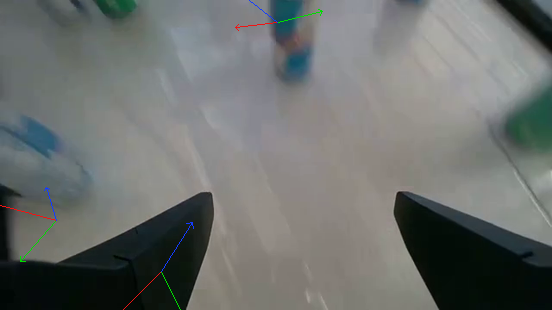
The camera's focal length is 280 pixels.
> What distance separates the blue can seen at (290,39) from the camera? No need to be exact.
approx. 313 mm
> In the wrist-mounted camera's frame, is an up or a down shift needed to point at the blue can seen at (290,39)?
up
